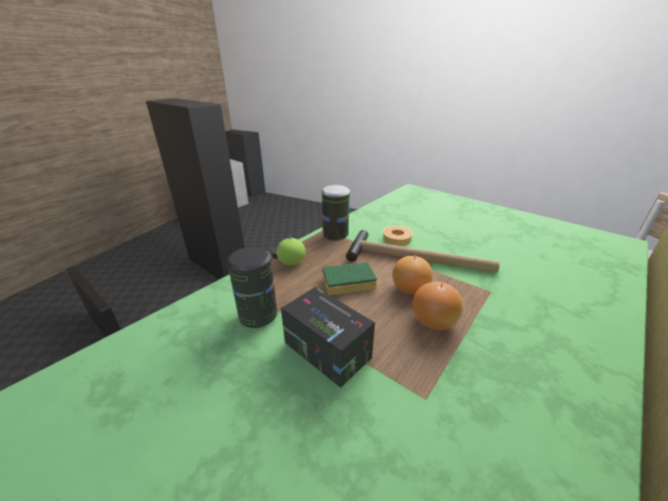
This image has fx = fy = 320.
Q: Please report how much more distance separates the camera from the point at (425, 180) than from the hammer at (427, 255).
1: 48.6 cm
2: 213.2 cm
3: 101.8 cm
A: 2
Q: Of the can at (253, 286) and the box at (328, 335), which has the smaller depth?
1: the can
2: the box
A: 2
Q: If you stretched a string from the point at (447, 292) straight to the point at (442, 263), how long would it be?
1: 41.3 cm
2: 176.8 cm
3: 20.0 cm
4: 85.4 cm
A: 3
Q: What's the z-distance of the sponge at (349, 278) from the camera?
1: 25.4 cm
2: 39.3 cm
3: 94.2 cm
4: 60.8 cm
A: 4
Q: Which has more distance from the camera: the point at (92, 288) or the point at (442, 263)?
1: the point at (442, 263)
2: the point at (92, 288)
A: 2
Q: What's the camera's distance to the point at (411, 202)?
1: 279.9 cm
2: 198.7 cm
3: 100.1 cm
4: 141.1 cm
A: 3
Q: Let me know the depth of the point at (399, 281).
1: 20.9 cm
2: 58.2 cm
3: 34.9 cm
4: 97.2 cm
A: 2
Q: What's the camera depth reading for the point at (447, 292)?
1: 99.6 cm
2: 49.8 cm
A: 2
